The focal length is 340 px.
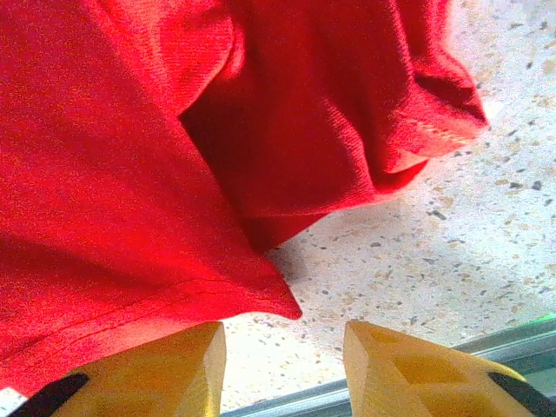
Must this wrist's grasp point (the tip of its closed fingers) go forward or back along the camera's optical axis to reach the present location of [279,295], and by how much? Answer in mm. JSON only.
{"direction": "forward", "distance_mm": 24}

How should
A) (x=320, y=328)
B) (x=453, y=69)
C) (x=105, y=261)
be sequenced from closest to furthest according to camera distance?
1. (x=453, y=69)
2. (x=105, y=261)
3. (x=320, y=328)

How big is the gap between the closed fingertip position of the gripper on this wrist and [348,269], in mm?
40

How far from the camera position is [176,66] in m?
0.07

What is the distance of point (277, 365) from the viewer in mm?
157

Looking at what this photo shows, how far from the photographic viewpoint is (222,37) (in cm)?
7.3

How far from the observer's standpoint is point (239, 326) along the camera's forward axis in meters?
0.15

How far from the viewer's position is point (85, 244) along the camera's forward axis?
114 millimetres

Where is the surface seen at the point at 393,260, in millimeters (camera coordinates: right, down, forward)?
(39, 17, 117)

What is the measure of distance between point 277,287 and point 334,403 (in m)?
0.09

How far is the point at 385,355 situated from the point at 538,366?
10.7 cm

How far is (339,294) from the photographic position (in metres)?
0.13

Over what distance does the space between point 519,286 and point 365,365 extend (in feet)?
0.25

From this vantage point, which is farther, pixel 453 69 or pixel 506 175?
pixel 506 175

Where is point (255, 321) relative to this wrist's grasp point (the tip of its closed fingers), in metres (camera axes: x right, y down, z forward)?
(-0.011, 0.012, 0.051)

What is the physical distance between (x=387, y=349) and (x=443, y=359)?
0.43 inches

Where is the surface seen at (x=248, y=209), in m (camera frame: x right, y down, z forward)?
(-0.009, -0.001, 0.098)

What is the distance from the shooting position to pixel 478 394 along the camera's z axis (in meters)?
0.06

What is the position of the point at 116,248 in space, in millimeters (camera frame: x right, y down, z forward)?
(-55, 12, 114)

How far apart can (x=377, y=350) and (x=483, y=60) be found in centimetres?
7.3

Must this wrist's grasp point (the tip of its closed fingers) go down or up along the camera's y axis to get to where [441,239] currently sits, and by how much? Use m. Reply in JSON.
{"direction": "up", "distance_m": 0.026}

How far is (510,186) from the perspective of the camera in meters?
0.10

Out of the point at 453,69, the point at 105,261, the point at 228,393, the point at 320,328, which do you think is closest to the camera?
the point at 453,69

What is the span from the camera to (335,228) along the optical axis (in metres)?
0.11

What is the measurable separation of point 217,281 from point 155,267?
0.073 feet

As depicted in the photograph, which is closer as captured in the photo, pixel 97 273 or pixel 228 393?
pixel 97 273

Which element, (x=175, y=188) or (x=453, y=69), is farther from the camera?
(x=175, y=188)
